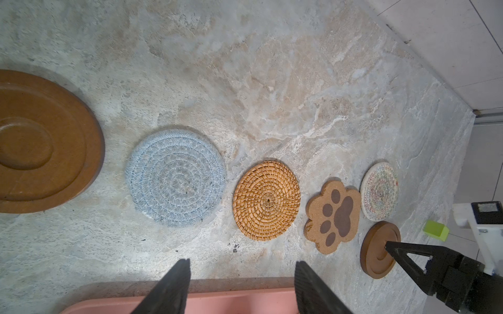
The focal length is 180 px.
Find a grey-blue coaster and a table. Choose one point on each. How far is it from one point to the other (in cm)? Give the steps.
Grey-blue coaster: at (175, 177), depth ≈ 19.7 cm
Table: at (245, 81), depth ≈ 22.0 cm
Offset across the image ≈ 13.4 cm
Depth offset = 22.0 - 19.7 = 2.3 cm
Total distance = sqrt(offset across the image^2 + depth offset^2) = sqrt(13.4^2 + 2.3^2) = 13.6 cm
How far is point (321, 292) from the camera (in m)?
0.070
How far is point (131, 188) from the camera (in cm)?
18.2
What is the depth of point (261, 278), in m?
0.257
